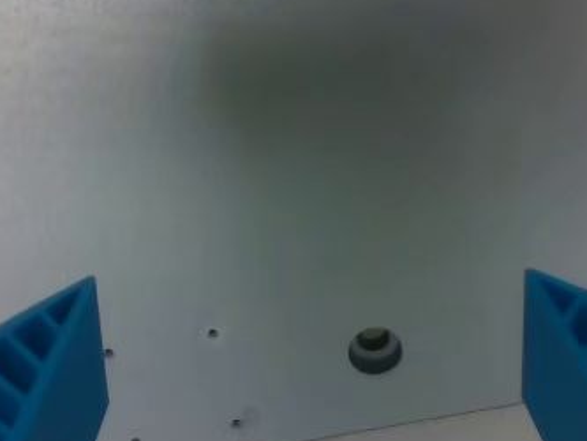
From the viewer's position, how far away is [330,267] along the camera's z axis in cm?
35.4

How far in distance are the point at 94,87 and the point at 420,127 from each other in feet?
0.335

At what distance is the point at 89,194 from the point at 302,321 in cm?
8.3

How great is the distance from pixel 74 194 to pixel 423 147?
0.113 metres

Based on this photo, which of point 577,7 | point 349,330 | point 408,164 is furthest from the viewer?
point 349,330

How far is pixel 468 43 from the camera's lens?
1.061 ft

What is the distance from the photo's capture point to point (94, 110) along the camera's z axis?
33.2 centimetres

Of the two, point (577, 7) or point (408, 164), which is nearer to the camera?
point (577, 7)

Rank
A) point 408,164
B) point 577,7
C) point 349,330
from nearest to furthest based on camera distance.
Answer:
point 577,7, point 408,164, point 349,330

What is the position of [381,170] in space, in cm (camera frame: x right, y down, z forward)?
(2.8, -1.6, 34.0)

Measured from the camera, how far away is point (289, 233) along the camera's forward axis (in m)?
0.349

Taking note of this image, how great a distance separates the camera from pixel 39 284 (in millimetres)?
356

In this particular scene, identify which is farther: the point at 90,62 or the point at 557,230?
the point at 557,230

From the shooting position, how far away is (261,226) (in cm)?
34.8

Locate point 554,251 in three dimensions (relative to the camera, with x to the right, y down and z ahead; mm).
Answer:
(86, 10, 352)

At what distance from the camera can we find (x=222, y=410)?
0.375 metres

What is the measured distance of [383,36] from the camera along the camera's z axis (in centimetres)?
32.3

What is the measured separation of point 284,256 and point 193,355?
0.161ft

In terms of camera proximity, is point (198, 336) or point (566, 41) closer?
point (566, 41)

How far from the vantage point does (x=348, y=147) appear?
0.337 m

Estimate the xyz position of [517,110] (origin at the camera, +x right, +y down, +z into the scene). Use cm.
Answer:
(7.0, -3.4, 33.3)

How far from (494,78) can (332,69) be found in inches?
1.97

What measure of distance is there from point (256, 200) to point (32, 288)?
81 mm
